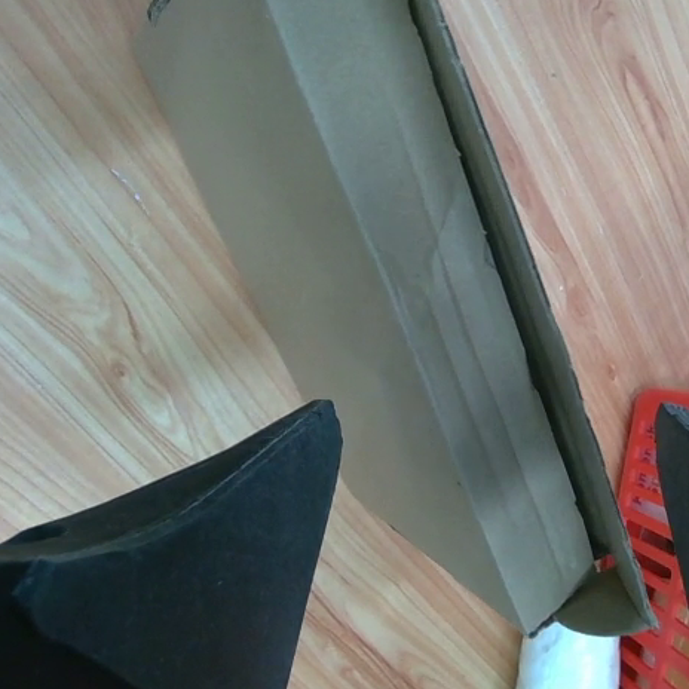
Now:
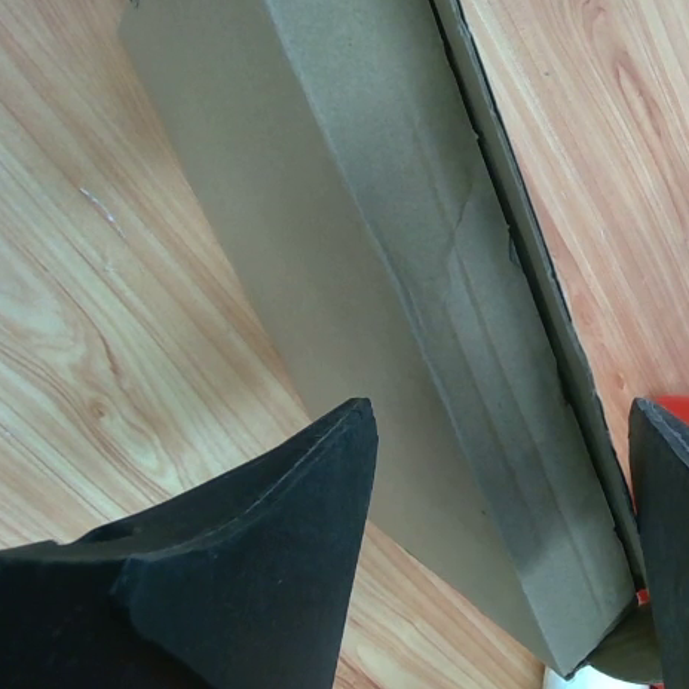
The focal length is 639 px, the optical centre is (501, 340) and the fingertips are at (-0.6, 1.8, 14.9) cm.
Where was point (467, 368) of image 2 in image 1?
[447, 355]
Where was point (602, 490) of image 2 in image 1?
[565, 467]
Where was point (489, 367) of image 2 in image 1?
[465, 355]
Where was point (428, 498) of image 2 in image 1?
[409, 470]
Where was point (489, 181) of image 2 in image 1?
[469, 193]
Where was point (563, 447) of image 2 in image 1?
[530, 428]
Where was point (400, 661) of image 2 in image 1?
[384, 619]
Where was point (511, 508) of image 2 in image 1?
[483, 480]
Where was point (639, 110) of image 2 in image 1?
[644, 113]
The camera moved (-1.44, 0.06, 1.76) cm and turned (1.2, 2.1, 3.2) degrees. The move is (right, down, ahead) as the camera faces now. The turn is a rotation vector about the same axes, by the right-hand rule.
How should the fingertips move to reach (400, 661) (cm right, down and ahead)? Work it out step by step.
Same point in image 1: (384, 619)
Lens distortion: small
Without the rotation = (384, 619) rotated by (-1.2, -2.1, -3.2) degrees = (375, 644)
Parallax in x = 375 − 400 = -25 px
Pixels from centre = 375 − 501 = -126 px
Depth = (focal length × move right − pixels from centre × move ahead) ÷ parallax = (639 × (-1.44) − (-126) × 1.76) ÷ (-25) = (-920.16 − (-221.76)) ÷ (-25) = -698.4 ÷ (-25) = 27.9 cm
Right of the camera = (x − centre x) × depth ÷ focal length = (400 − 501) × 27.9 ÷ 639 = -4.4 cm
Down from the camera = (y − centre y) × depth ÷ focal length = (661 − 340) × 27.9 ÷ 639 = 14.0 cm
Offset = (right, down, depth) − fingertips = (-4.4, 14.0, 27.9) − (-0.6, 1.8, 14.9) = (-3.8, 12.2, 13.0) cm
Between the fingers? no
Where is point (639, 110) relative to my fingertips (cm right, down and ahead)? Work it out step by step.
Same point in image 1: (644, 113)
Lens distortion: small
Without the rotation = (644, 113) rotated by (-1.2, -2.1, -3.2) degrees = (606, 123)
Parallax in x = 606 − 639 = -33 px
Pixels from centre = 606 − 501 = 105 px
Depth = (focal length × move right − pixels from centre × move ahead) ÷ parallax = (639 × (-1.44) − 105 × 1.76) ÷ (-33) = (-920.16 − 184.8) ÷ (-33) = -1104.96 ÷ (-33) = 33.5 cm
Right of the camera = (x − centre x) × depth ÷ focal length = (639 − 501) × 33.5 ÷ 639 = 7.2 cm
Down from the camera = (y − centre y) × depth ÷ focal length = (110 − 340) × 33.5 ÷ 639 = -12.1 cm
Offset = (right, down, depth) − fingertips = (7.2, -12.1, 33.5) − (-0.6, 1.8, 14.9) = (7.8, -13.9, 18.6) cm
Between the fingers? no
